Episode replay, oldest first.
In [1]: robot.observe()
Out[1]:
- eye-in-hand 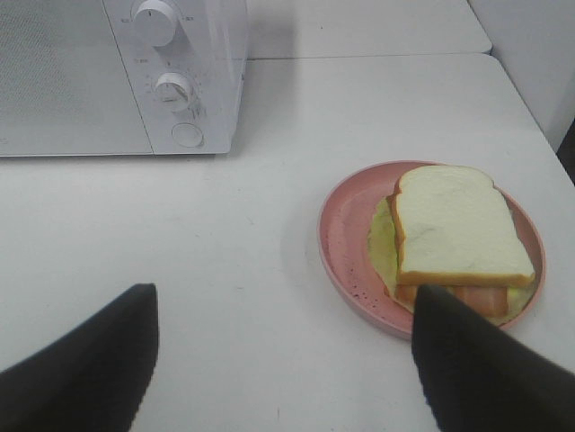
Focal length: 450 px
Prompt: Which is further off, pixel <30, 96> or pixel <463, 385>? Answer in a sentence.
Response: It would be pixel <30, 96>.

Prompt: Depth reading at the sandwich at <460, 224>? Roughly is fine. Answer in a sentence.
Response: The camera is 41 cm from the sandwich at <460, 224>.

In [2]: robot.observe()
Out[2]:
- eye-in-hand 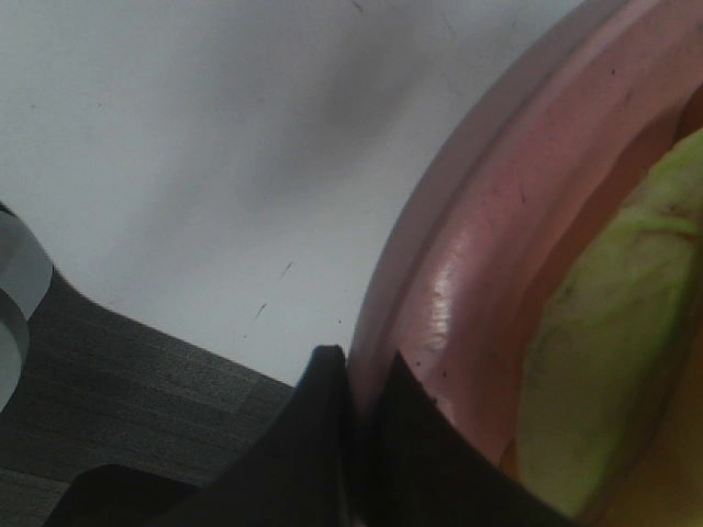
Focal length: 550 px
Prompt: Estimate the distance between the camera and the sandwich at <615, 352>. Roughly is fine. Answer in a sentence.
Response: I'd say 13 cm.

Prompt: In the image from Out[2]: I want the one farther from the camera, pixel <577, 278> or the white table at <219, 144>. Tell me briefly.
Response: The white table at <219, 144>.

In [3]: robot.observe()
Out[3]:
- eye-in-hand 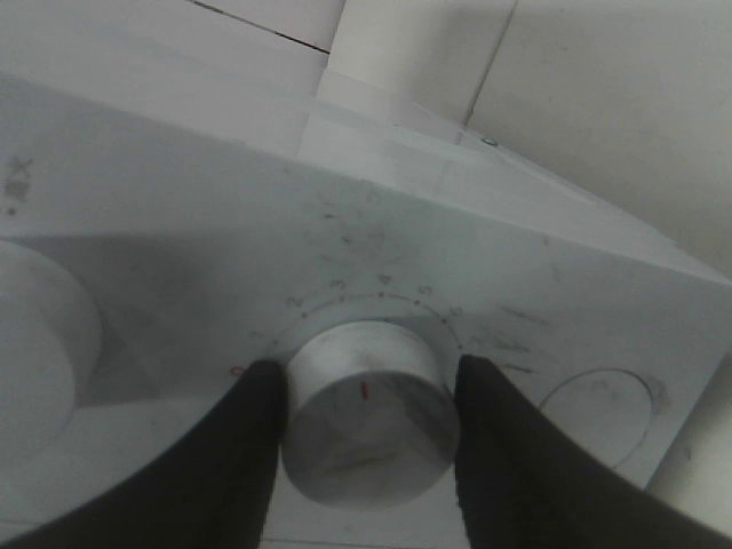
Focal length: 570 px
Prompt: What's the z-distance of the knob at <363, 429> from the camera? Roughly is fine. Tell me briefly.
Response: 11 cm from the camera.

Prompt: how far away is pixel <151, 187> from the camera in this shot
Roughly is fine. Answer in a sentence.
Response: I'd estimate 10 cm.

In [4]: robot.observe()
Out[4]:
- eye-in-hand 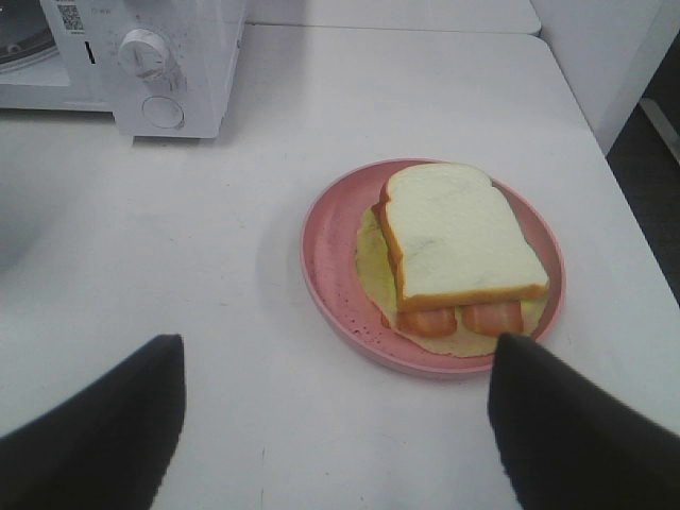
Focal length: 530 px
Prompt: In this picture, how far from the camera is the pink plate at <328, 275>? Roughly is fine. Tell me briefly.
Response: Somewhere near 43 cm.

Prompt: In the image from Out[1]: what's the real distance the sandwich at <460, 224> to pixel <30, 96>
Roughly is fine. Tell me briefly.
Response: Looks like 46 cm.

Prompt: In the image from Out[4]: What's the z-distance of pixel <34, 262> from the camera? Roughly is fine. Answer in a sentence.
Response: The depth is 43 cm.

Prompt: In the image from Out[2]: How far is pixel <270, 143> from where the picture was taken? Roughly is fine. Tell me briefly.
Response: Depth: 23 cm.

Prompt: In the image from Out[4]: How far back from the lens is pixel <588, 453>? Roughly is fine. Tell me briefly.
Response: Approximately 8 cm.

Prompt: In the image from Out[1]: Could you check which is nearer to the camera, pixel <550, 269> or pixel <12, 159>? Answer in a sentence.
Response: That would be pixel <550, 269>.

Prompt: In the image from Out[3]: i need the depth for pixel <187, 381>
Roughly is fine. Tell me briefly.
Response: About 12 cm.

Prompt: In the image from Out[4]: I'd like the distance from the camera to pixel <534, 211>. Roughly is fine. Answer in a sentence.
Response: I'd estimate 45 cm.

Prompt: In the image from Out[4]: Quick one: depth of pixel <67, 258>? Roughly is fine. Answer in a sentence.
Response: It's about 44 cm away.

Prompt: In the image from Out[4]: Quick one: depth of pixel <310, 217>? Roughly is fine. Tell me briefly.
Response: About 44 cm.

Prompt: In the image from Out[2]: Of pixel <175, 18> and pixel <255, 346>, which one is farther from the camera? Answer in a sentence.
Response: The more distant is pixel <255, 346>.

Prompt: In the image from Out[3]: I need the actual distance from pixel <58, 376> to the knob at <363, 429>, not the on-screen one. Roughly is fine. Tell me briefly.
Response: roughly 5 cm

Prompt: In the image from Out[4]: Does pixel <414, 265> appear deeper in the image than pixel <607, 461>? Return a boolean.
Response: true

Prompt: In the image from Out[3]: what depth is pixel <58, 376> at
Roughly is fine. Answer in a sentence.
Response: The depth is 10 cm.

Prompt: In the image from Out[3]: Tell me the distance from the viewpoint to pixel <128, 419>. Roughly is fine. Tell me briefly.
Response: Roughly 12 cm.

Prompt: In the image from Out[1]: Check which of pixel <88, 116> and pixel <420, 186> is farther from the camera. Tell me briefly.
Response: Pixel <88, 116>.

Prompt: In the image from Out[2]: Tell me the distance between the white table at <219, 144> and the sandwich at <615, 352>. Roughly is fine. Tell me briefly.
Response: Around 17 cm, point to point.

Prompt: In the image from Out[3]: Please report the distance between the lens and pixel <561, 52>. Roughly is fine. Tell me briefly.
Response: About 29 cm from the camera.

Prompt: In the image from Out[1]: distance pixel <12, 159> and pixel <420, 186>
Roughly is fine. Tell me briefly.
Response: Around 50 cm, point to point.

